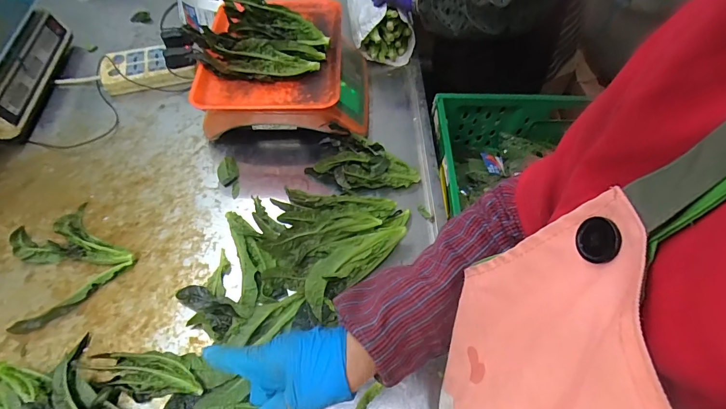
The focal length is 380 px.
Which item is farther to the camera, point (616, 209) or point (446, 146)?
point (446, 146)

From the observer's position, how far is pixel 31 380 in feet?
1.480

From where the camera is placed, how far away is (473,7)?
1.909 ft

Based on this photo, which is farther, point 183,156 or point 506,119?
point 506,119

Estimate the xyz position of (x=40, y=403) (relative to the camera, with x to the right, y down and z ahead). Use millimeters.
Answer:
(-358, 221, 426)

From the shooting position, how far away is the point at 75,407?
430 mm

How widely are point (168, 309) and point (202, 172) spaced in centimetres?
23.9

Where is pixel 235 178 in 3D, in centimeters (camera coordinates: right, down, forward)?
(-21.7, -4.4, 65.6)

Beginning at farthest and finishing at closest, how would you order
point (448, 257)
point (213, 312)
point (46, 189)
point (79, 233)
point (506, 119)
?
point (506, 119) > point (46, 189) > point (79, 233) > point (213, 312) > point (448, 257)

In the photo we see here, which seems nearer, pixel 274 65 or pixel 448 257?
pixel 448 257

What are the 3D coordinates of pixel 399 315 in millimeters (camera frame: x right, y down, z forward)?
(32, 97, 337)

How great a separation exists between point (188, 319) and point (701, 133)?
1.869ft

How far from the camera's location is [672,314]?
149 mm

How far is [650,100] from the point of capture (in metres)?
0.191

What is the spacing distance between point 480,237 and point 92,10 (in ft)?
3.757

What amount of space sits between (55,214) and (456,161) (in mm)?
713

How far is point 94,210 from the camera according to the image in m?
0.628

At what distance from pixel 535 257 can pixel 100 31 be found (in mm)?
1194

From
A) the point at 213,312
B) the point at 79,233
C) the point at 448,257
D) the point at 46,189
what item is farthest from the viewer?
the point at 46,189

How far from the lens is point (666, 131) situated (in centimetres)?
18.7

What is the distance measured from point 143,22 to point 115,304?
0.700 metres

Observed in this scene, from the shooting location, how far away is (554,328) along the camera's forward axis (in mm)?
215

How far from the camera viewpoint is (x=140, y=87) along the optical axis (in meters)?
0.762
